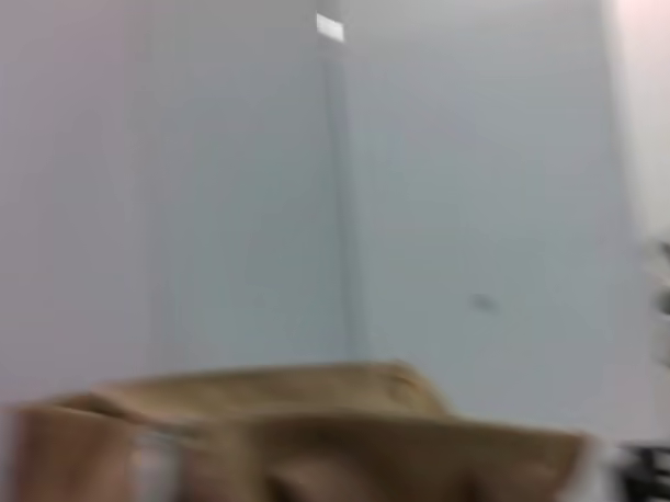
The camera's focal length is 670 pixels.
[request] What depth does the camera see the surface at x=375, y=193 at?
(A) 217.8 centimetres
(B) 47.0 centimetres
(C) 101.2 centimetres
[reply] C
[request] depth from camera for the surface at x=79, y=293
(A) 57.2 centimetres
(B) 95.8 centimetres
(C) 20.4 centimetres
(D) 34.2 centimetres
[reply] A
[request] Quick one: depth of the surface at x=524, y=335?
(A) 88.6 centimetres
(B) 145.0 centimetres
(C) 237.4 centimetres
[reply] A
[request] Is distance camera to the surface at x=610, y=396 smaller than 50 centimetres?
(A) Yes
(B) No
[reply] B
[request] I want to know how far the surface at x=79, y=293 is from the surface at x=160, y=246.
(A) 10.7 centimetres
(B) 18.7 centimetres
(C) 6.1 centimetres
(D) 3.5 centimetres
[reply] A
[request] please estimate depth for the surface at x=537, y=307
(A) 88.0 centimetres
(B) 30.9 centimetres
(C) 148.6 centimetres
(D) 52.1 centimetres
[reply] A
